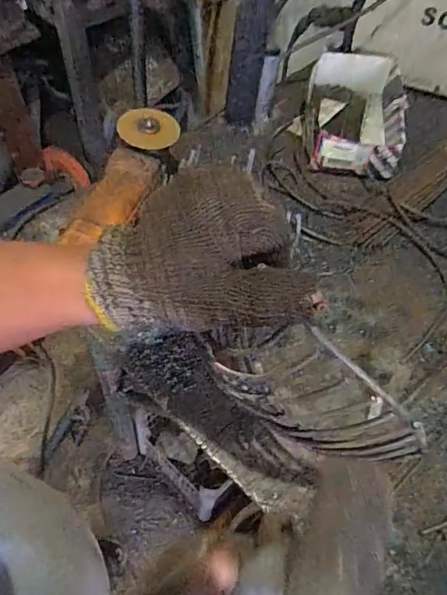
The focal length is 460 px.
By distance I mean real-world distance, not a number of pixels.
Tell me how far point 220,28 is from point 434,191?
743 millimetres

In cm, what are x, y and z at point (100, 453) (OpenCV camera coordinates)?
(-36.7, 46.8, 129.2)

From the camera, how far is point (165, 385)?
0.506m

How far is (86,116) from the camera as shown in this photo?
160.2 centimetres

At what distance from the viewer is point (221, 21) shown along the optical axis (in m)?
1.178

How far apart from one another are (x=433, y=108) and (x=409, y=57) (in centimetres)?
9.3

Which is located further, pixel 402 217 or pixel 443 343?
pixel 402 217

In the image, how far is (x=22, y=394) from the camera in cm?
138.7

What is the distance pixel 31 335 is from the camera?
1.026 feet

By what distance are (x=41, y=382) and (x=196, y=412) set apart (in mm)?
1092

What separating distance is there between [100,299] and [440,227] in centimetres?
57.1

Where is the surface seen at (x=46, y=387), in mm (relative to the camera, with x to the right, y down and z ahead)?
(-566, 294, 1410)

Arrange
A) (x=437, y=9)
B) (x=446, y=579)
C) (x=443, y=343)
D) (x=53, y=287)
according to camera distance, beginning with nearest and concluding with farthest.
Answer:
(x=53, y=287)
(x=446, y=579)
(x=443, y=343)
(x=437, y=9)

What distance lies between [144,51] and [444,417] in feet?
4.327

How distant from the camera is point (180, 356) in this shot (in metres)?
0.531

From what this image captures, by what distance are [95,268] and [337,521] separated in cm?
20.0

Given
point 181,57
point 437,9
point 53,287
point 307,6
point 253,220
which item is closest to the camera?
point 253,220

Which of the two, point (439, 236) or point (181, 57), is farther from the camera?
point (181, 57)

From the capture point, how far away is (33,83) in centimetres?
152.8

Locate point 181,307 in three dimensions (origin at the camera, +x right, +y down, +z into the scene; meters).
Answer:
(-0.026, 0.008, 0.270)

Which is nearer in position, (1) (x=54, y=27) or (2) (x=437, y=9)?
(2) (x=437, y=9)

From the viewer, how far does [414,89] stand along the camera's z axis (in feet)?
2.912

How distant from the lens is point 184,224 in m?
0.261
